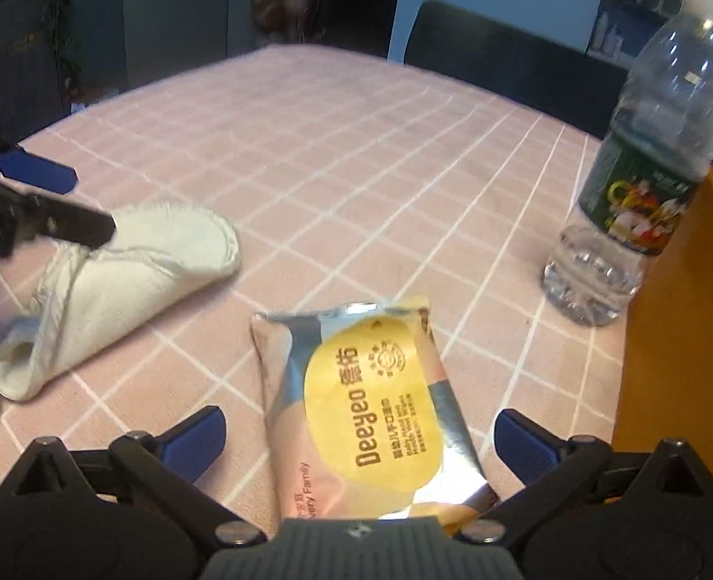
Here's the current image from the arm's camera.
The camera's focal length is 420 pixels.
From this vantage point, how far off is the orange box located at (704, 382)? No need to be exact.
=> 119 mm
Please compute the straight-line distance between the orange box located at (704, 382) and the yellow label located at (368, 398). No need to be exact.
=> 136 mm
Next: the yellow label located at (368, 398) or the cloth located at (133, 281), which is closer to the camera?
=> the yellow label
